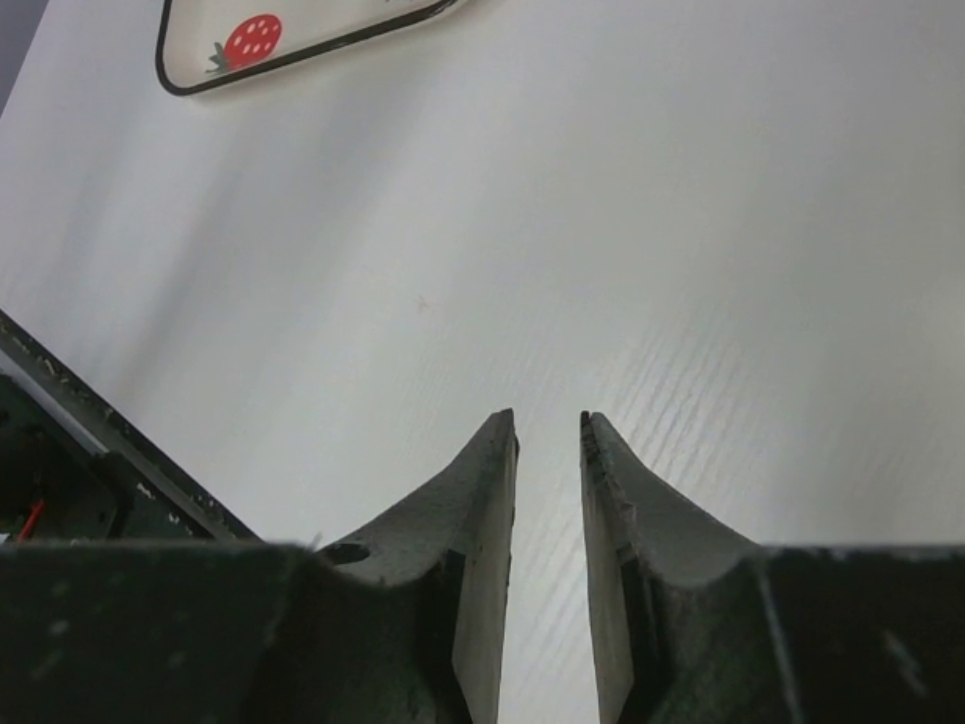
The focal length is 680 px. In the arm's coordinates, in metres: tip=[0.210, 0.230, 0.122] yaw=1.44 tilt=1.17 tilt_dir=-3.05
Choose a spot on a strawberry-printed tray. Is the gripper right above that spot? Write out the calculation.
Strawberry-printed tray: pixel (249, 22)
Going straight down, the gripper lands at: (689, 458)
Gap right in the picture ≈ -0.260 m
Gap up in the picture ≈ 0.272 m
Picture right, in the arm's axes = (cos(yaw), sin(yaw)) = (cos(1.44), sin(1.44)) = (0.130, 0.991)
Picture up, in the arm's axes = (-sin(yaw), cos(yaw)) = (-0.991, 0.130)
Move = gap right · picture right + gap up · picture up = -0.260 · (0.130, 0.991) + 0.272 · (-0.991, 0.130) = (-0.303, -0.222) m
Target = tip + move = (0.210, 0.230) + (-0.303, -0.222) = (-0.093, 0.008) m
Distance to move = √((-0.303)² + (-0.222)²) = 0.376 m
Lined up (within 0.02 m)? 0.376 ≥ 0.02, so no
